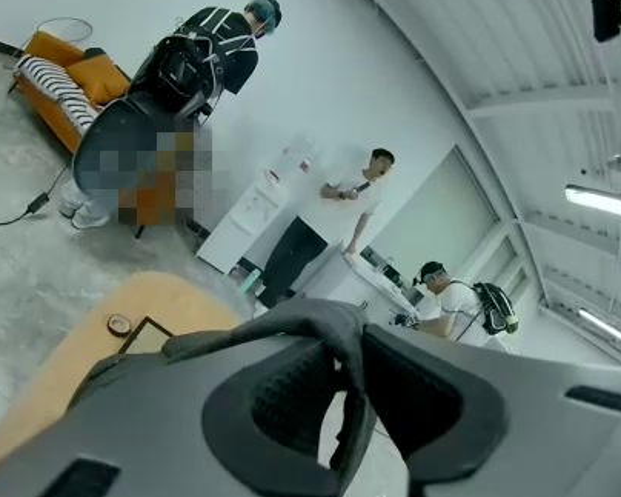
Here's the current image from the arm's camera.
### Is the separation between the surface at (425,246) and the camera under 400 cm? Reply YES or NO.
YES

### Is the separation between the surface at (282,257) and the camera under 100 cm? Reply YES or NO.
NO

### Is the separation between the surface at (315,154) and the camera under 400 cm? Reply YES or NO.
YES

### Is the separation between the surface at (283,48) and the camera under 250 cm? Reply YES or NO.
YES

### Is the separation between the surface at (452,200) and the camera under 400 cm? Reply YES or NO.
YES

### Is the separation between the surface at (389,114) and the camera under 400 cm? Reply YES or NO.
YES

